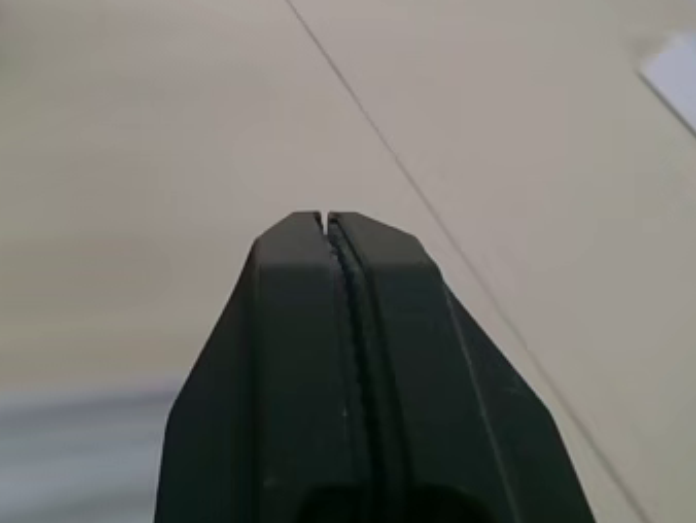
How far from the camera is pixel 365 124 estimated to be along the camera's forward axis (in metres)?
0.30

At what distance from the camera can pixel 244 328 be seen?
0.237 feet

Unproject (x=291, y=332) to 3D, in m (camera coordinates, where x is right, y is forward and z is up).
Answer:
(-0.005, 0.070, -0.006)

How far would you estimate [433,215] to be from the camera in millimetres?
287

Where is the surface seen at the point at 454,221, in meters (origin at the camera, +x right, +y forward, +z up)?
(0.037, 0.291, 0.014)

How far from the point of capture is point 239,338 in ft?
0.23

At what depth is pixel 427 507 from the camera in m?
0.06

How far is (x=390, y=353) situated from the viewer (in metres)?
0.07

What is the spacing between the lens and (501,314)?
27.2 cm

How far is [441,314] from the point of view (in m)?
0.07

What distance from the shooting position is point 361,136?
29.4 centimetres

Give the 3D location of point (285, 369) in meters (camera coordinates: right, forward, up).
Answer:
(-0.005, 0.066, -0.009)

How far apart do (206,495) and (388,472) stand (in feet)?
0.04
